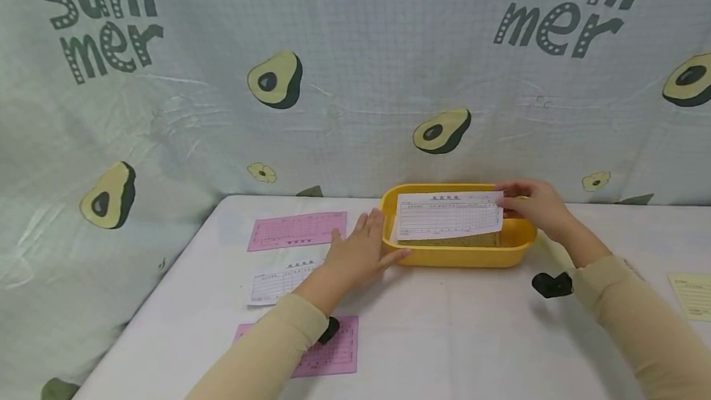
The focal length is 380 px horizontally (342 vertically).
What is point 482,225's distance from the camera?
542mm

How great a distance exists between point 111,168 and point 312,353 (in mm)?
370

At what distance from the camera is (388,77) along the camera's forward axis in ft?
1.764

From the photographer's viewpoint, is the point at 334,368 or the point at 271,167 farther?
the point at 271,167

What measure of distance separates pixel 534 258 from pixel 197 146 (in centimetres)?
59.2

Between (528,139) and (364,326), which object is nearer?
(364,326)

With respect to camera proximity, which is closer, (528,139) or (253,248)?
(528,139)

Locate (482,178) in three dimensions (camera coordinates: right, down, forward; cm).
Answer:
(22.7, -4.2, 64.8)

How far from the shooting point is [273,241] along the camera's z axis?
0.663m

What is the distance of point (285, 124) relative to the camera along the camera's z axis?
2.081 feet

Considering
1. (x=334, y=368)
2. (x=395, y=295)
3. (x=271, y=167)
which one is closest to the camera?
(x=334, y=368)

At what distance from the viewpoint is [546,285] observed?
0.440 meters

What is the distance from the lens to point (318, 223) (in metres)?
0.687

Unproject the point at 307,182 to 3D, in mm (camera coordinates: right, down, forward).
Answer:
(-90, -37, 730)

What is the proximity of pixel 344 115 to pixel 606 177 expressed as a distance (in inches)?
18.31

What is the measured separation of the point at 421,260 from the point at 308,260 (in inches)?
7.27

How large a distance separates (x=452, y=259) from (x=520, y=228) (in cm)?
14.9

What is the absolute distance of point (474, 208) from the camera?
0.557 m

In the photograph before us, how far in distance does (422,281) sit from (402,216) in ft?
0.375

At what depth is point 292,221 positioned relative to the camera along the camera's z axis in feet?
2.285

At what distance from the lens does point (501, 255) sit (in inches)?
22.00

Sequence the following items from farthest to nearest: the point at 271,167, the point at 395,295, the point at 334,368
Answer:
the point at 271,167 > the point at 395,295 > the point at 334,368

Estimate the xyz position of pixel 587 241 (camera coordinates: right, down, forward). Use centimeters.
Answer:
(28.0, 5.6, 42.5)
